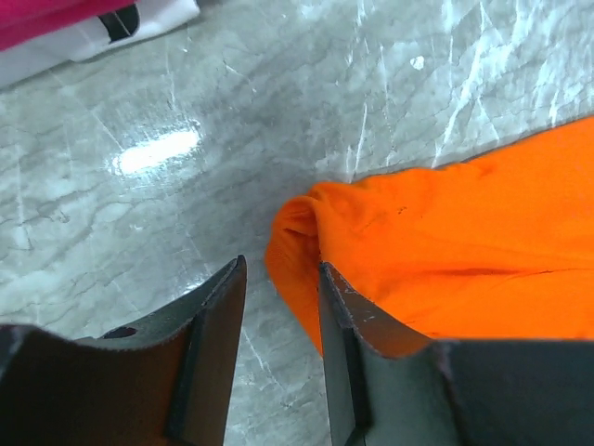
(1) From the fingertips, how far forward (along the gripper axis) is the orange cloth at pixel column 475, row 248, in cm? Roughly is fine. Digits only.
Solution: 4
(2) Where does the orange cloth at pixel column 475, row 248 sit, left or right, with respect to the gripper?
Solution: right
